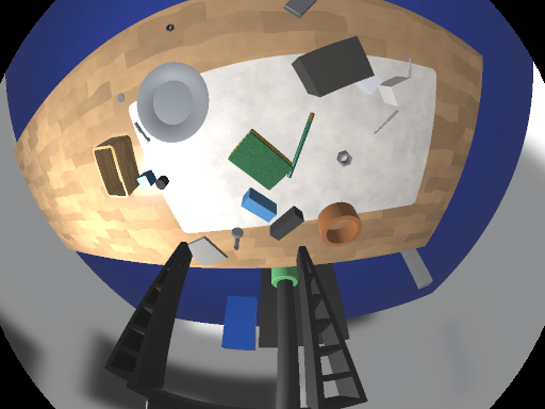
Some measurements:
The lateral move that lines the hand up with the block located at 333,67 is 3.9 in right.
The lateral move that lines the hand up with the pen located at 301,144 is 3.0 in right.
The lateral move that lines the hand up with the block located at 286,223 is 2.1 in right.
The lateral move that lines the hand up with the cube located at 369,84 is 7.0 in right.
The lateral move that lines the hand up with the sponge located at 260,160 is 0.1 in right.
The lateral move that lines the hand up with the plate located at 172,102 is 6.1 in left.
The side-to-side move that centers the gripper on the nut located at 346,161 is 6.6 in right.
